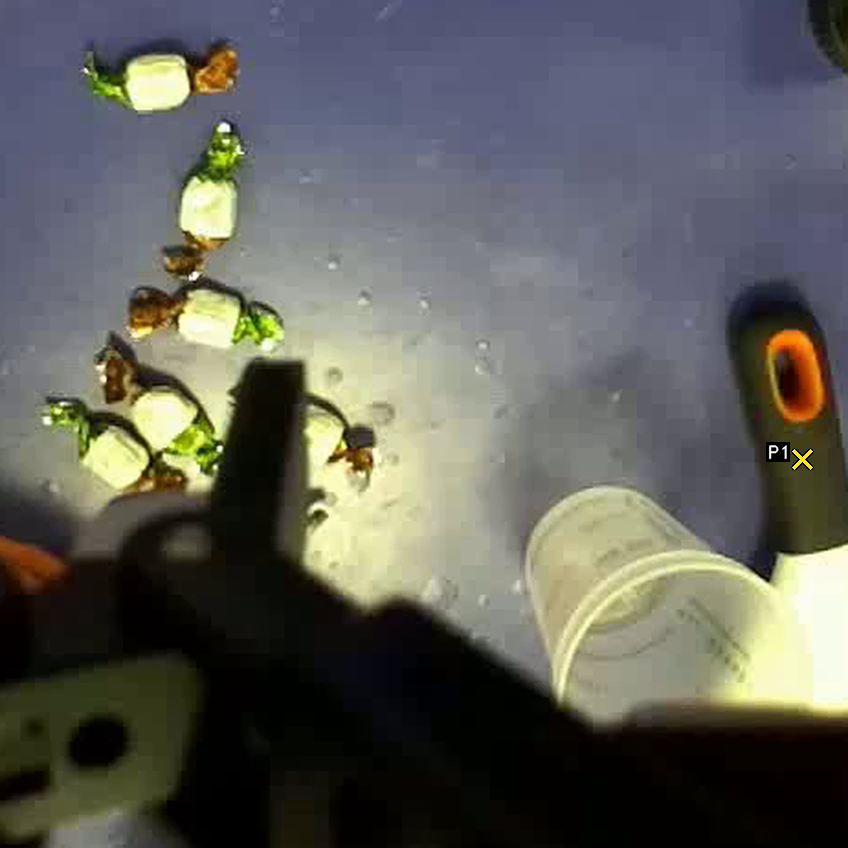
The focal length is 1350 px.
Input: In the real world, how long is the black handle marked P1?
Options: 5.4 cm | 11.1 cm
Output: 11.1 cm
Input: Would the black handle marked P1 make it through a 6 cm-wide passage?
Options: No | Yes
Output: Yes
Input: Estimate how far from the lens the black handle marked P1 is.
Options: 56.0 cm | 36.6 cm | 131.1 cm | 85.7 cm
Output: 56.0 cm
